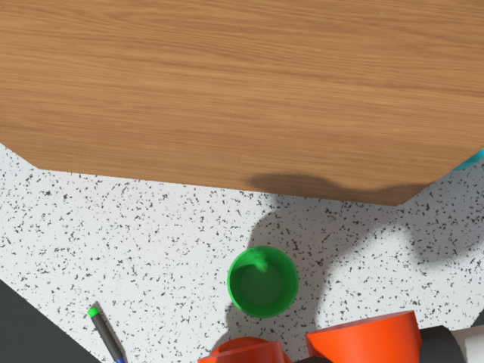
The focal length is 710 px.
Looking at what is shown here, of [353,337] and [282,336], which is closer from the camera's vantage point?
[353,337]

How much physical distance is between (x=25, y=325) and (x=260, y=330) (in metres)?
0.845

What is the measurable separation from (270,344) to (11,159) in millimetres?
441

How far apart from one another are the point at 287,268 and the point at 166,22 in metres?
0.465

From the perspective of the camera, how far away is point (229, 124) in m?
0.630

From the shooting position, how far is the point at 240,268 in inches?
35.84

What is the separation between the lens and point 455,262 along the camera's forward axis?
945 mm

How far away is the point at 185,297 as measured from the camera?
3.080 feet

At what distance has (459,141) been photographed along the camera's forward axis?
604 millimetres

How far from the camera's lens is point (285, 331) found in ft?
3.051

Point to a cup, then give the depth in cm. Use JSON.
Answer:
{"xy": [262, 281], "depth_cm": 93.8}

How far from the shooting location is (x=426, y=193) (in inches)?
37.87

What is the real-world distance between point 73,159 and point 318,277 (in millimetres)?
350

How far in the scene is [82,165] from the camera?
910mm

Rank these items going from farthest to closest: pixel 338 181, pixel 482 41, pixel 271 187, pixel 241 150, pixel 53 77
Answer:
pixel 271 187, pixel 338 181, pixel 241 150, pixel 53 77, pixel 482 41

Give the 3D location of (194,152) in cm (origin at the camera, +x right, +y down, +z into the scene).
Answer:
(-5.0, -3.1, 75.9)

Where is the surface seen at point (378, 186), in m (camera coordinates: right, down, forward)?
(0.160, 0.006, 0.836)
